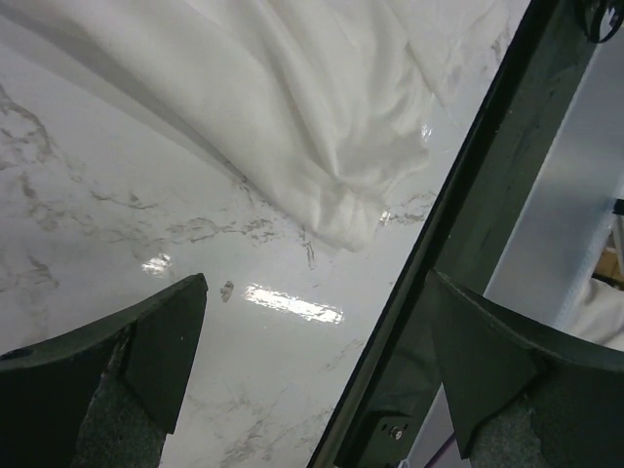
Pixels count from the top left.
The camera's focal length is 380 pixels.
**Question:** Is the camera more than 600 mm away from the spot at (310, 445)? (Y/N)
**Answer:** N

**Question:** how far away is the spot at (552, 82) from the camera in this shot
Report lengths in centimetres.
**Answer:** Roughly 36.4 cm

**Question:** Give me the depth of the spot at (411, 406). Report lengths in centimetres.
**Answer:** Roughly 36.0 cm

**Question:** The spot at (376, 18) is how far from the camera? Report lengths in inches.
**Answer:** Roughly 7.5 in

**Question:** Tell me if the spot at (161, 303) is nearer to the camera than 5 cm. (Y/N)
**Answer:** N

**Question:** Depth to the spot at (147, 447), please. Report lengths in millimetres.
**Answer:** Roughly 99 mm

